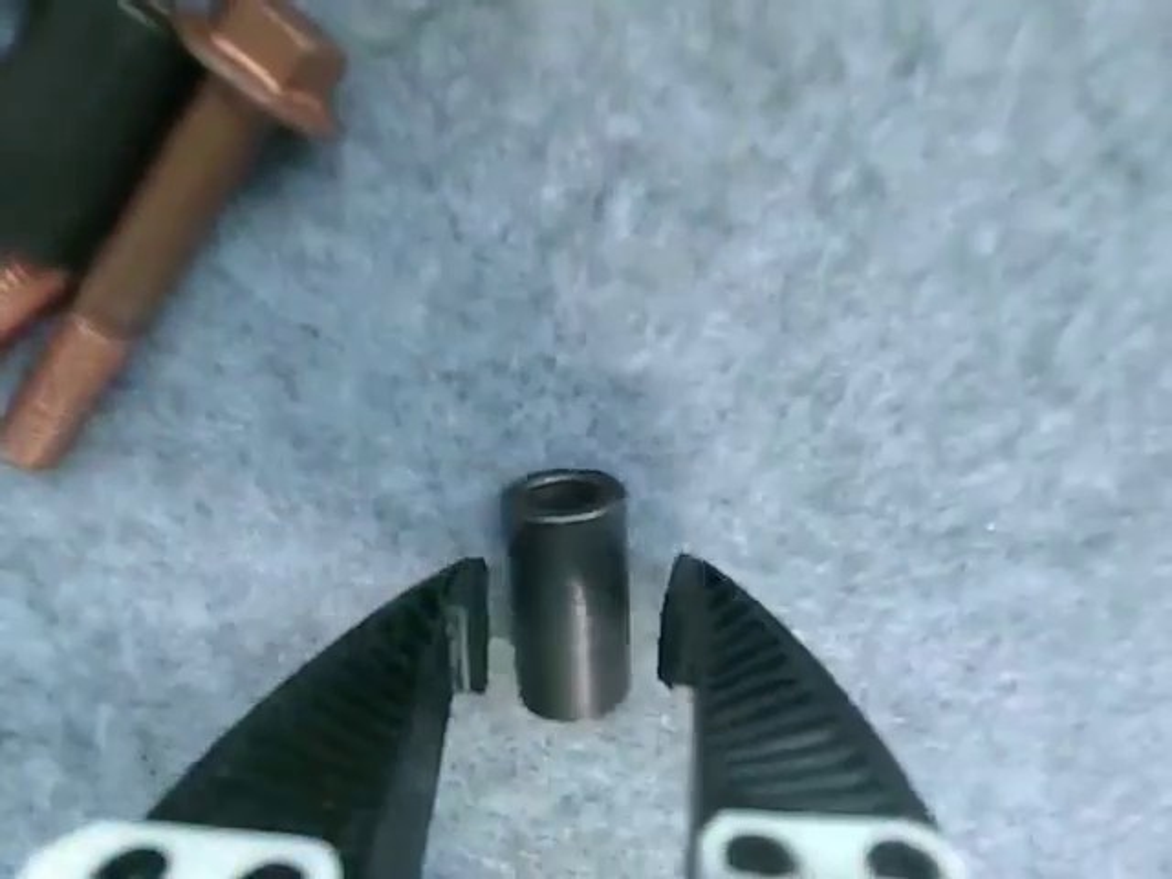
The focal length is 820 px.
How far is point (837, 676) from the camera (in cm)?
13.9
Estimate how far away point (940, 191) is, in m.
0.112
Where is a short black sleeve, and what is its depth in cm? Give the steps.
Location: (570, 542)
Edges: (561, 469), (574, 719)
Size in the image = √((574 − 561)² + (719 − 469)²) = 250 px
Real size ≈ 3.6 cm
Depth = focal length × real size ÷ size in the image = 820 × 3.6 ÷ 250 = 11.8 cm
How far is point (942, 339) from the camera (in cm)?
11.9
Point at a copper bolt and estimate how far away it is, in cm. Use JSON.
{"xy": [184, 174], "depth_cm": 10.0}
